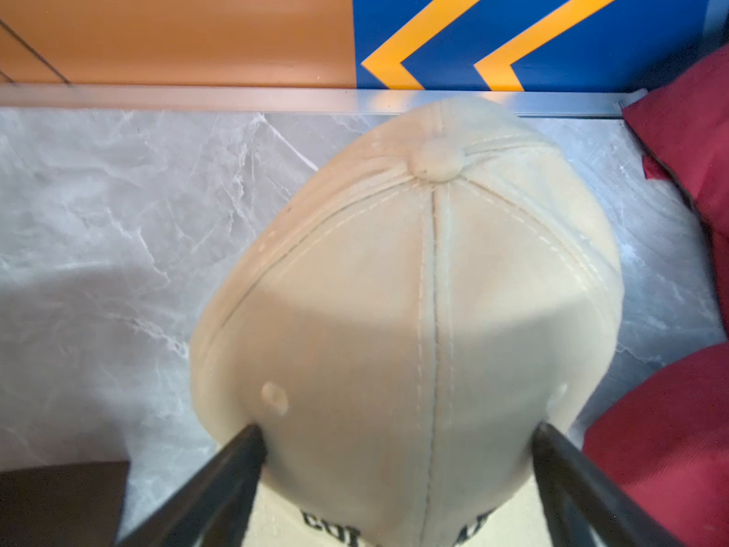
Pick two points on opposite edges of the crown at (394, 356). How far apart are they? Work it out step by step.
Real size ~ 13.7 cm
Opposite edges: (278, 493), (563, 158)
Apparent size = sqrt((563 - 278)**2 + (493 - 158)**2) = 440 px
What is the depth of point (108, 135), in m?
0.190
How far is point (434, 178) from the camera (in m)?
0.090
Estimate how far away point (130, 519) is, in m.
0.144
